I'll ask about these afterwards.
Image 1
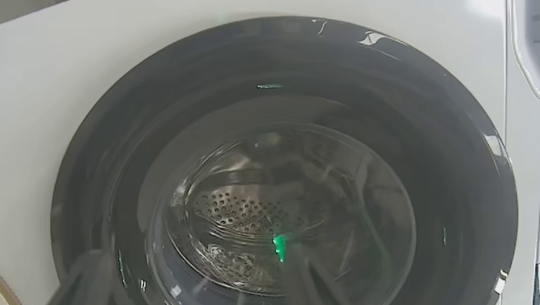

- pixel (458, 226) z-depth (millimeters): 474
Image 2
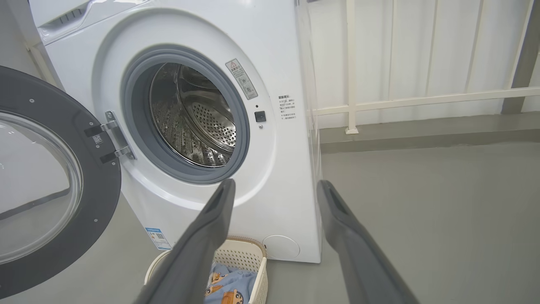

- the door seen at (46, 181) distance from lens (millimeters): 444
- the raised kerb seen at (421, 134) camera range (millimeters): 1091
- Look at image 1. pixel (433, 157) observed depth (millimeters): 454
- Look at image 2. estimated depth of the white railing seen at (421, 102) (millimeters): 1106
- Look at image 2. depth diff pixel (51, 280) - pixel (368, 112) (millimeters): -549
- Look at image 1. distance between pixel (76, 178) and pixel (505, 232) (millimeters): 424
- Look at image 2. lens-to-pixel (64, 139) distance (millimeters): 455
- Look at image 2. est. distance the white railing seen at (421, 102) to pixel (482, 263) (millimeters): 884
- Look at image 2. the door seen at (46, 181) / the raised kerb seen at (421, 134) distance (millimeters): 1467
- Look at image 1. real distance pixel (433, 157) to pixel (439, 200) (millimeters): 49
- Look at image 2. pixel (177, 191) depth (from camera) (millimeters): 614
